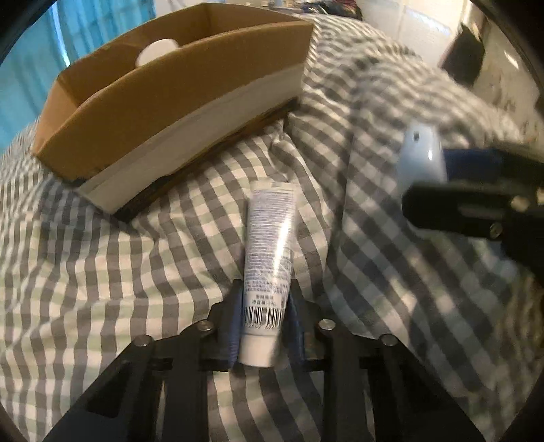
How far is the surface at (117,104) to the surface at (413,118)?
Roughly 0.194 m.
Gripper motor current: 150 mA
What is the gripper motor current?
150 mA
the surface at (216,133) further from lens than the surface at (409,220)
Yes.
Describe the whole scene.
A wrinkled black-and-white striped cloth covers most of the view, with a slim white tube lying on it between dark gripper fingers. An open brown box sits at the upper left, and a dark mechanical part with a whitish object beside it is at the right. Something blue is visible in the top left corner.
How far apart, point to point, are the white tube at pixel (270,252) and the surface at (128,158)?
I get 0.105 m.
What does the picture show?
A white tube with a barcode lies on a striped cloth between dark gripper fingers, near an open brown box.
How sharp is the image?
Somewhat soft and grainy
